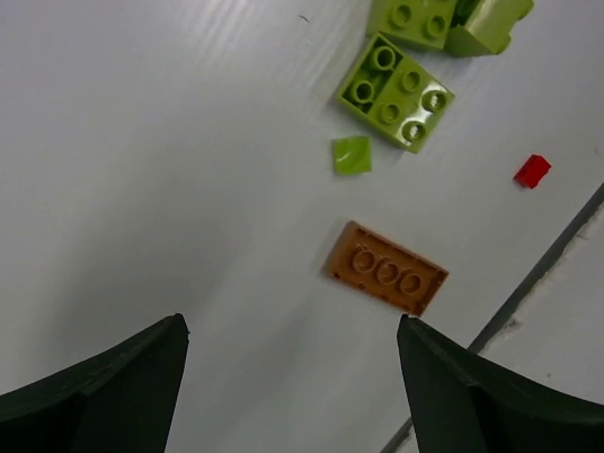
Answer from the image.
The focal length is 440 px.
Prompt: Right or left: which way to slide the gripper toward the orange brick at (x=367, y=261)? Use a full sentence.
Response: Relative to my fingers, the orange brick at (x=367, y=261) is on my right.

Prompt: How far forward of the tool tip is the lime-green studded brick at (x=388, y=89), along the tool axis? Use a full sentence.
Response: Projected onto the approach axis, the distance from the fingertips to the lime-green studded brick at (x=388, y=89) comes to 10.5 cm.

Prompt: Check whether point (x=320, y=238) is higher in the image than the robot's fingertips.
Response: Yes.

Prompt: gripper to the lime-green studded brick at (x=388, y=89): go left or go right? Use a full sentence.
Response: Horizontally, the lime-green studded brick at (x=388, y=89) is offset from the gripper to the right.

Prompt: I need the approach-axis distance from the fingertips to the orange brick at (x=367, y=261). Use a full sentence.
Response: Along the gripper's pointing direction, the orange brick at (x=367, y=261) lies ahead of the fingertips by 7.4 cm.

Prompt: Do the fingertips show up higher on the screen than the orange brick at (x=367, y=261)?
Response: No.

